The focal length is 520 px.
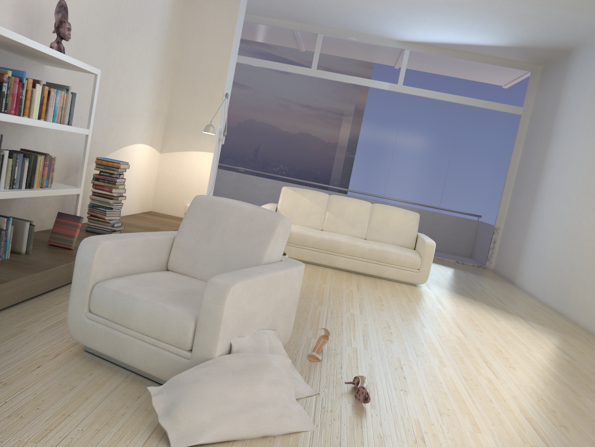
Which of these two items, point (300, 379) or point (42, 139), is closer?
point (300, 379)

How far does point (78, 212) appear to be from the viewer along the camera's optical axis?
408cm

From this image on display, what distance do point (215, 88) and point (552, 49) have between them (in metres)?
5.08

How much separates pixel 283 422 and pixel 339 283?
3345 millimetres

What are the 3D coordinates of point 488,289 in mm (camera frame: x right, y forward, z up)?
(2604, 7009, -897)

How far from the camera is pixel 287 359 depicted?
8.15 ft

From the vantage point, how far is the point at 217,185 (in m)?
10.6

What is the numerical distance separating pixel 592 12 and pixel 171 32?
5080 millimetres

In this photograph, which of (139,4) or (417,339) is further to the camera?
(139,4)

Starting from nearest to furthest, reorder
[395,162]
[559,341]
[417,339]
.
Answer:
[417,339], [559,341], [395,162]

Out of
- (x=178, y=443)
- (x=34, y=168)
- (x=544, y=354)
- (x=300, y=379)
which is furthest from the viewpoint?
(x=544, y=354)

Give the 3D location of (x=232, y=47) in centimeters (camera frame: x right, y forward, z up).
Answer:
(-84, 665, 227)

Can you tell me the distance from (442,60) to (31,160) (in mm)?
7711

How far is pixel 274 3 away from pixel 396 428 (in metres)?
7.32

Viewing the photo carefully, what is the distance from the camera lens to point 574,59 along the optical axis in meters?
7.43

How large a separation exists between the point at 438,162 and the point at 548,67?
89.6 inches

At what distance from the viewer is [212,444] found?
2015mm

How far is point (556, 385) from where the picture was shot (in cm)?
354

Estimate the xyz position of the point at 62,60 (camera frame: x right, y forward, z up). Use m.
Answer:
(-1.57, 3.45, 1.09)

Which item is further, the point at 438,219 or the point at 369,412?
the point at 438,219

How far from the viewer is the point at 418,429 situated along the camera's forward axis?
248cm

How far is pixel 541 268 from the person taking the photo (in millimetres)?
7097

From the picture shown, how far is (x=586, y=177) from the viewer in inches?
249
